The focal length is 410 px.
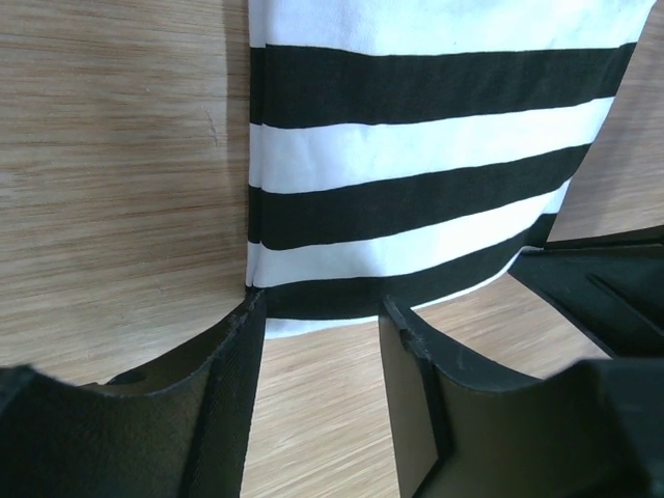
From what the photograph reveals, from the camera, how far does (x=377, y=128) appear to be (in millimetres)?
127

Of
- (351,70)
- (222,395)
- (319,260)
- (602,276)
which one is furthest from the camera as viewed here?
(602,276)

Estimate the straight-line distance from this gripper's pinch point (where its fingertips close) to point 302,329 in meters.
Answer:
0.021

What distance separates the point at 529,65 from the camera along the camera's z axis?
0.469 ft

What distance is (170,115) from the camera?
0.357ft

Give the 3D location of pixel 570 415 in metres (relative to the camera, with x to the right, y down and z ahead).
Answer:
(0.023, 0.016, 0.040)

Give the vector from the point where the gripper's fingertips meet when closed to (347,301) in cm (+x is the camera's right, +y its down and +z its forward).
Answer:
(0.9, 0.1, 1.2)

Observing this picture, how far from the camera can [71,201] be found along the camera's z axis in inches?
4.19

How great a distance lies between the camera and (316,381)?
196 mm

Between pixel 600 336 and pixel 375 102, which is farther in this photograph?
pixel 600 336

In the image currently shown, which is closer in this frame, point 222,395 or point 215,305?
point 222,395

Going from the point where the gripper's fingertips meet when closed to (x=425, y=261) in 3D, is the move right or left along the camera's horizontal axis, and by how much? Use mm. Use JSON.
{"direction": "right", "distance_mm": 41}

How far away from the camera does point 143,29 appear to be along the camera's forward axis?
0.097m

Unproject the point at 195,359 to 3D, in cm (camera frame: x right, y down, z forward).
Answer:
(-2.9, 2.2, 8.4)

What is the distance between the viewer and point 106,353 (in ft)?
0.435

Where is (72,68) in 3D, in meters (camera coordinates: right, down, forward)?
(-0.061, -0.042, 0.094)

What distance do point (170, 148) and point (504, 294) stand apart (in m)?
0.209

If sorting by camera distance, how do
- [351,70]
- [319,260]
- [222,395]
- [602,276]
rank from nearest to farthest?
1. [222,395]
2. [351,70]
3. [319,260]
4. [602,276]

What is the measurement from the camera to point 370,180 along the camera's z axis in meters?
0.135

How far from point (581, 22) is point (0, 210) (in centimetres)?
19.2

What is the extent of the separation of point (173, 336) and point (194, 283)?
0.022 m

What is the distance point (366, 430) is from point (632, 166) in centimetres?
23.2

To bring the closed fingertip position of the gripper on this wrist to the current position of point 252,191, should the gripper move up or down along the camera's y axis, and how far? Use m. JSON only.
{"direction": "up", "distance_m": 0.037}

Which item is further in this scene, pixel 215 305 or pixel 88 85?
pixel 215 305

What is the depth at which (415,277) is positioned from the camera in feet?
0.549

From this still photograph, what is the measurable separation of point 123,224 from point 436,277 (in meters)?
0.121

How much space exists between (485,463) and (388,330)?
0.213 feet
